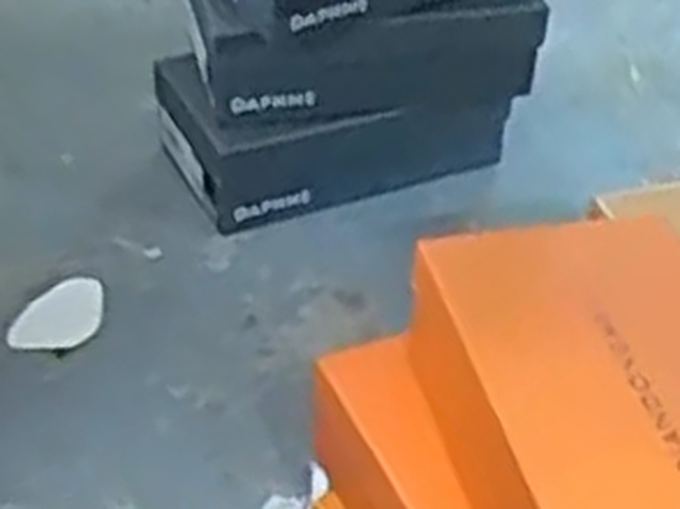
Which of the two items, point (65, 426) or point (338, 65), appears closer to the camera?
point (65, 426)

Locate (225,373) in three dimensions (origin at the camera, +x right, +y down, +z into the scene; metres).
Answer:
(-0.093, 0.097, 1.175)

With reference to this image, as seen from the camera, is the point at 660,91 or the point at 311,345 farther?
the point at 660,91

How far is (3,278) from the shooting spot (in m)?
1.220

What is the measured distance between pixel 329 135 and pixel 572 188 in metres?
0.308

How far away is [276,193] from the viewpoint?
51.09 inches

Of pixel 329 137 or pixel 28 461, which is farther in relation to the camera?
pixel 329 137

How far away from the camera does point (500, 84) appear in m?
1.330

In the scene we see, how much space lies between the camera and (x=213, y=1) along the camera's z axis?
1.220 m

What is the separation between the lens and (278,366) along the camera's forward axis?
1.178 meters

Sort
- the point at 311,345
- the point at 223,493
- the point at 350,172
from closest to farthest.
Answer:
1. the point at 223,493
2. the point at 311,345
3. the point at 350,172

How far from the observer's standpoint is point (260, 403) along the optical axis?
113.3 centimetres

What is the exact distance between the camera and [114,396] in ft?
3.721

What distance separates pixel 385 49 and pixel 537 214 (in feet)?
0.987

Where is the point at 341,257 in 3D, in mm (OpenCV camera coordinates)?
(1, 3, 1350)

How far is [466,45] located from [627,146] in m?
0.283

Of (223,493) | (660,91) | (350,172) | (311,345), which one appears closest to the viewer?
(223,493)

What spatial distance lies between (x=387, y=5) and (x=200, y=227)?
0.277 meters

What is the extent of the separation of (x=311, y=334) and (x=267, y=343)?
0.041 metres

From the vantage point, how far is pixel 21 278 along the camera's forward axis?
124.5 centimetres

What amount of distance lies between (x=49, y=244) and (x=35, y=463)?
25.2cm

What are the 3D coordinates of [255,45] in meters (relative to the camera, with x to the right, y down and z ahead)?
(-0.070, -0.174, 1.216)

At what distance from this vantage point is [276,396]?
1137mm
